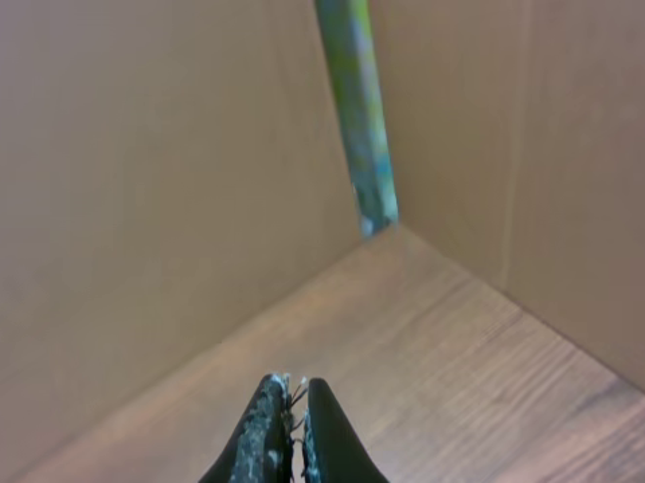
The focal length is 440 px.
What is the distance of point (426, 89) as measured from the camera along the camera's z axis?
19.83 inches

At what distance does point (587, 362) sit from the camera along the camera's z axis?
0.520 metres

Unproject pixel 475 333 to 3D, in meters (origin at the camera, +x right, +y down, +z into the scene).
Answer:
(0.199, 0.121, 0.579)

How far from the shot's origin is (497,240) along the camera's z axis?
0.554 meters

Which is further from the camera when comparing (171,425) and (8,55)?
(171,425)

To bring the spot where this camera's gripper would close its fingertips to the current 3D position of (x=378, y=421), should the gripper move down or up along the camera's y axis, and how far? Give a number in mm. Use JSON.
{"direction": "down", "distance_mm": 183}

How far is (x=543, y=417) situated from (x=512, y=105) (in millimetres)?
338

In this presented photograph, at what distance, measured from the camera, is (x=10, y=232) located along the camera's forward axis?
0.421m

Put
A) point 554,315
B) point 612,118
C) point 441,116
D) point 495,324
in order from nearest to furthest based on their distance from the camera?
1. point 612,118
2. point 441,116
3. point 554,315
4. point 495,324

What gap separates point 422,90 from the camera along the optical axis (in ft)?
1.680

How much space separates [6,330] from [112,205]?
18.5 cm

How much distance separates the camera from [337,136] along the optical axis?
59.0cm

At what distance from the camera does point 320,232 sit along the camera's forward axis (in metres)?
0.664

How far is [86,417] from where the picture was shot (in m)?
0.589

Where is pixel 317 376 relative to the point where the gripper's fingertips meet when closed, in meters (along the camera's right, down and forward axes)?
(-0.002, 0.148, 0.494)

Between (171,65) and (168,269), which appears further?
(168,269)

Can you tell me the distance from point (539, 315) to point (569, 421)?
0.133 m

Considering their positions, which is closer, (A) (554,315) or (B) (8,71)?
(B) (8,71)

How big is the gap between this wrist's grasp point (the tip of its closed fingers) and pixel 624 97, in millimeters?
356

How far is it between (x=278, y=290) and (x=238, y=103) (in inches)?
11.84

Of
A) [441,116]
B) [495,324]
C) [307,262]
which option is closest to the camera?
[441,116]

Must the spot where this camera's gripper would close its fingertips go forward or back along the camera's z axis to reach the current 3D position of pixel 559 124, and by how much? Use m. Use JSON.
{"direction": "forward", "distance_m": 0.291}

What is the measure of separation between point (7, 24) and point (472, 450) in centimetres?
60.3

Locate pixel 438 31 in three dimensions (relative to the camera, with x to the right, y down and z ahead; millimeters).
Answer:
(117, -212, 442)

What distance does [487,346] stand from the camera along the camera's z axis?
56.2 centimetres

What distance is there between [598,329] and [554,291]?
58mm

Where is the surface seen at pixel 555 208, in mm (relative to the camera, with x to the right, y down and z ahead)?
(233, -33, 445)
